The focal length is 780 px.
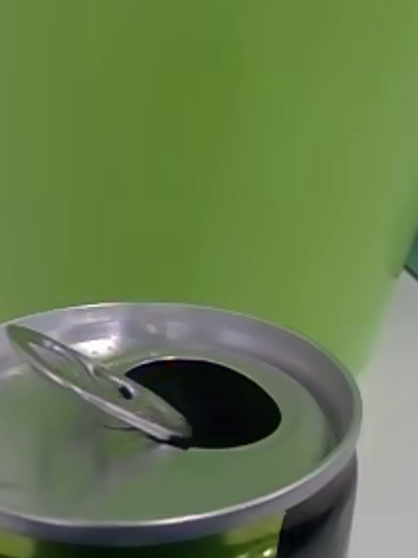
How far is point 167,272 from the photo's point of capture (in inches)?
7.28

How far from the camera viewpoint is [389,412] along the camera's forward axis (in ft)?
0.800

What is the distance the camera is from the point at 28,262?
0.196 metres

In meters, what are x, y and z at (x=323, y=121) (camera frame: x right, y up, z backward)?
(0.023, 0.032, -0.165)

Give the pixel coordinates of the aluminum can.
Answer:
(127, 541)

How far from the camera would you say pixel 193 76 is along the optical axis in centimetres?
15.5

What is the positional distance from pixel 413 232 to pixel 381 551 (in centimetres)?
8.7

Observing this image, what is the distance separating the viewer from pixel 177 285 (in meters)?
0.187

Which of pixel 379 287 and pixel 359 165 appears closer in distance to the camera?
pixel 359 165

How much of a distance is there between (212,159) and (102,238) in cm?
3.4

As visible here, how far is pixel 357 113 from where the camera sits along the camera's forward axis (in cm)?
16.8

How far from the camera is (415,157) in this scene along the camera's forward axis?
190 millimetres

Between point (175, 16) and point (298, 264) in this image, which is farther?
point (298, 264)

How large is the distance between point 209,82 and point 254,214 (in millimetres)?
34

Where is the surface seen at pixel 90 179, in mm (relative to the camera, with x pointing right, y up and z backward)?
(-27, 22, -173)

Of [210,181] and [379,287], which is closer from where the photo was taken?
[210,181]

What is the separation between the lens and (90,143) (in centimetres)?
16.8
